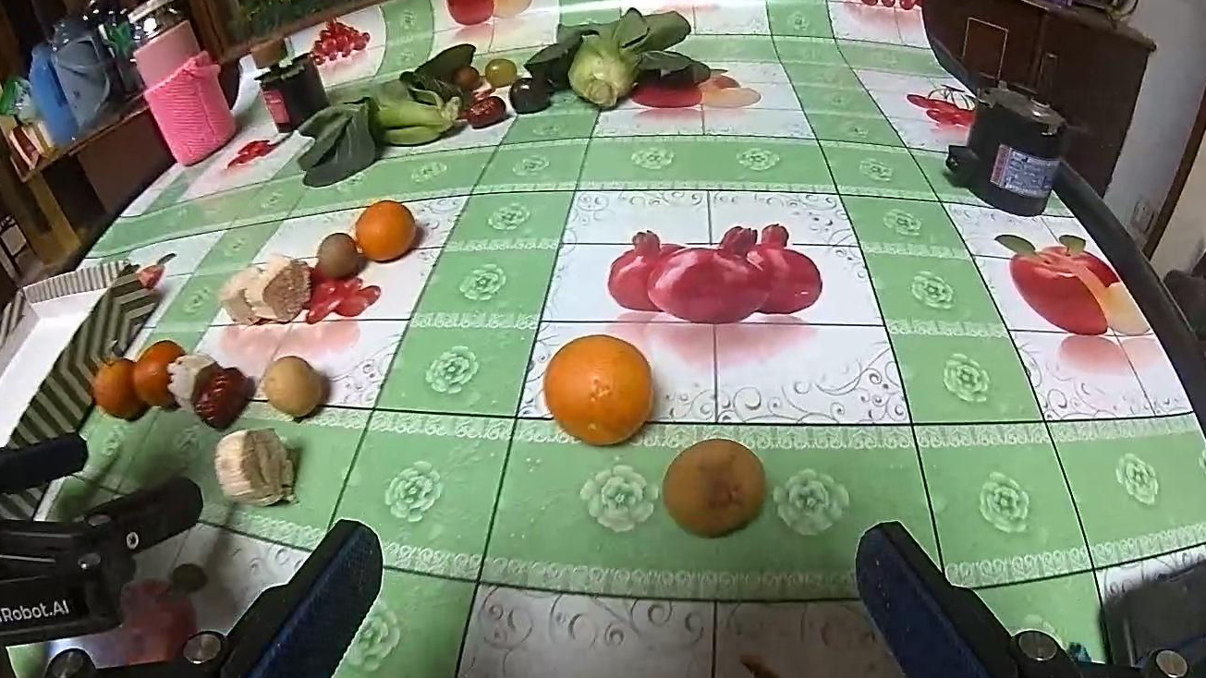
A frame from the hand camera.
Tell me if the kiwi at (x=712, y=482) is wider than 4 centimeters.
No
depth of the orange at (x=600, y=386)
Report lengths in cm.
16.4
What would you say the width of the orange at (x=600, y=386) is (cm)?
3.2
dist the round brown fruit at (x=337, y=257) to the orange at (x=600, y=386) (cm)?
16.2
